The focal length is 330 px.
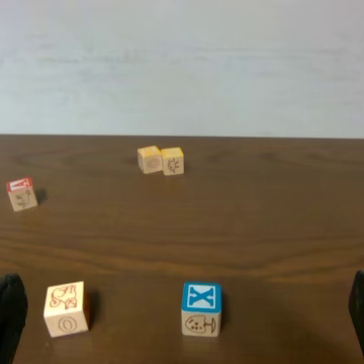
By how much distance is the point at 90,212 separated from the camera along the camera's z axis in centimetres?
41.5

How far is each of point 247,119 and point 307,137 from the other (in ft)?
0.370

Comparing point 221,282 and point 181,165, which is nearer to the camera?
point 221,282

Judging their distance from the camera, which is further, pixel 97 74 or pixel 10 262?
pixel 97 74

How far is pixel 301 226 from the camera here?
1.266ft

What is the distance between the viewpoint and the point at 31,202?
1.395ft

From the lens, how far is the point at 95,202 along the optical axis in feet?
1.428

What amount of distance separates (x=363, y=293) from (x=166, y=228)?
305 millimetres

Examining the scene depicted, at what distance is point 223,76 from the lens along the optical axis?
54.3cm

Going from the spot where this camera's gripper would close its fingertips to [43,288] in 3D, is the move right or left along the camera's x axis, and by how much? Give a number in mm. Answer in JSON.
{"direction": "left", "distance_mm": 131}

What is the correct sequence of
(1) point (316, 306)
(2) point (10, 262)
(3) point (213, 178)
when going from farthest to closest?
(3) point (213, 178) > (2) point (10, 262) > (1) point (316, 306)

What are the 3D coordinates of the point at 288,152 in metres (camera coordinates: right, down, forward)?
(0.179, -0.048, 0.549)

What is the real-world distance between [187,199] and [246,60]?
0.843ft

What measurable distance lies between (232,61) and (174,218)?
0.942 feet

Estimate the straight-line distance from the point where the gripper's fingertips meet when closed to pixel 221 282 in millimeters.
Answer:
232

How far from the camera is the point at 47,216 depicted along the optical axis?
411 mm

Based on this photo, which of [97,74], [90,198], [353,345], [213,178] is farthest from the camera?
[97,74]

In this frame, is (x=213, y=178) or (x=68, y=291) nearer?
(x=68, y=291)

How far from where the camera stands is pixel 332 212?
1.333 ft

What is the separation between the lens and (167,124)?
597 mm

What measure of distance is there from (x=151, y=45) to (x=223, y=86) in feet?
0.449

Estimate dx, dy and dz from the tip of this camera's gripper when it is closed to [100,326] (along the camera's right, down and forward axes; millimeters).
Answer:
(-68, 87, 181)

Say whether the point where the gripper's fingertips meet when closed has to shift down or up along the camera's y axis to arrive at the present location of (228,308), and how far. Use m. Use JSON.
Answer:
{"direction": "down", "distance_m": 0.077}

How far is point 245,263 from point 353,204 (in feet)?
0.607

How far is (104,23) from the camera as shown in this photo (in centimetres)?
51.8

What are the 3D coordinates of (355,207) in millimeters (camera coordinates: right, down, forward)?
(219, 33, 414)

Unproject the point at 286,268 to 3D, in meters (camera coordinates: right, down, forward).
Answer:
(0.105, 0.087, 0.329)
